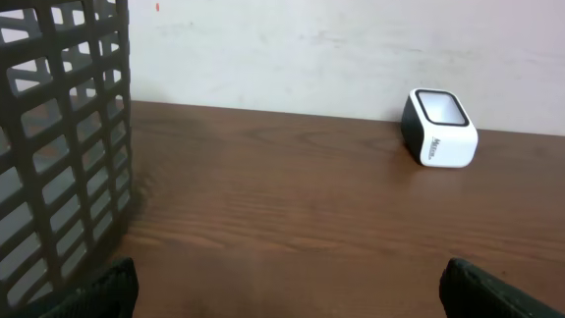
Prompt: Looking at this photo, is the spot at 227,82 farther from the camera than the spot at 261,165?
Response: yes

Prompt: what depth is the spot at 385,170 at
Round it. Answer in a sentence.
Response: The depth is 19 inches.

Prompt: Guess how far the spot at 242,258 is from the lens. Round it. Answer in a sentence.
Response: It's roughly 12 inches from the lens.

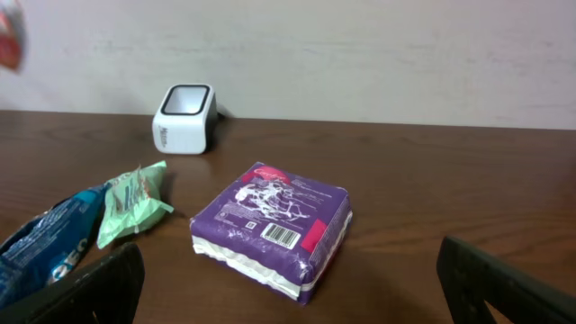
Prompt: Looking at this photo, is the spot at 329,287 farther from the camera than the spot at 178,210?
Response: no

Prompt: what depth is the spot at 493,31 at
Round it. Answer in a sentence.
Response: The depth is 19 inches.

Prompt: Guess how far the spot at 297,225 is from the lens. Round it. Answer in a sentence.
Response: It's roughly 10 inches from the lens.

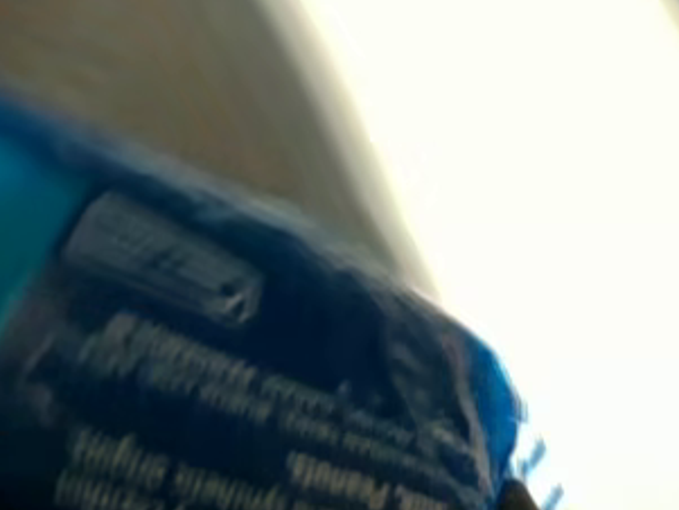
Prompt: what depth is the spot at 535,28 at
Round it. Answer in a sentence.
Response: The depth is 20 inches.

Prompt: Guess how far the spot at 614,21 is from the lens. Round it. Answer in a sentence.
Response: It's roughly 19 inches from the lens.

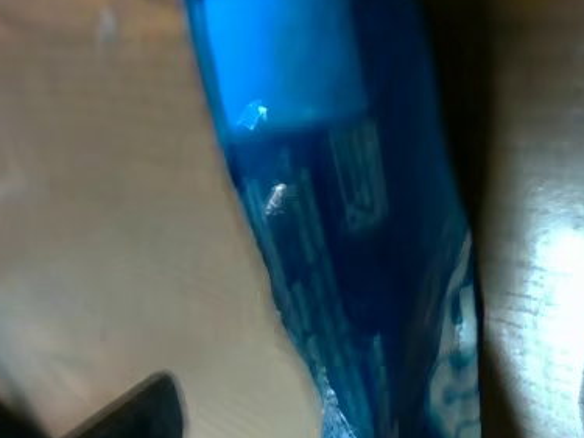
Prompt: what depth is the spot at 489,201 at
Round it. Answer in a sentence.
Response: The depth is 4 inches.

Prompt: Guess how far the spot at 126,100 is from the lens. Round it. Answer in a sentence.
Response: It's roughly 6 inches from the lens.

